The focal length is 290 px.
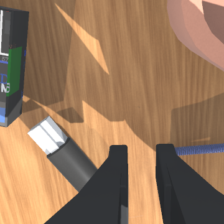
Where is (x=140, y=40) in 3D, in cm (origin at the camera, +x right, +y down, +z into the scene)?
(1.4, -3.4, 13.7)

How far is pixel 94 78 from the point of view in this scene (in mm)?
144

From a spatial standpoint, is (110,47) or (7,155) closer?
(110,47)

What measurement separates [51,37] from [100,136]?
0.182 ft

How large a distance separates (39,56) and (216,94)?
0.296 ft

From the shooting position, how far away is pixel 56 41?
0.139 m

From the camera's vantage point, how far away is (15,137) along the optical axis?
0.156m

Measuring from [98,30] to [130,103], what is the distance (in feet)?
0.130

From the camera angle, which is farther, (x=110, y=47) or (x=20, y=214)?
(x=20, y=214)

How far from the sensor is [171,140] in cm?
15.3

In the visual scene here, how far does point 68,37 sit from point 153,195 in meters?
0.099

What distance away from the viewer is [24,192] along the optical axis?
166 millimetres

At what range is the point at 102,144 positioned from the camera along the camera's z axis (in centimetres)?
15.5

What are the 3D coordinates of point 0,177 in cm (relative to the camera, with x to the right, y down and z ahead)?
(-6.2, 3.6, 16.4)

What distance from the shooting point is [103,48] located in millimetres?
139

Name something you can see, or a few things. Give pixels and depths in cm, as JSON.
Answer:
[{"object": "plug", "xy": [63, 153], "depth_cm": 14.2}, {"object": "bolt", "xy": [204, 149], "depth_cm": 14.7}]

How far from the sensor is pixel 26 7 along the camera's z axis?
0.135 meters
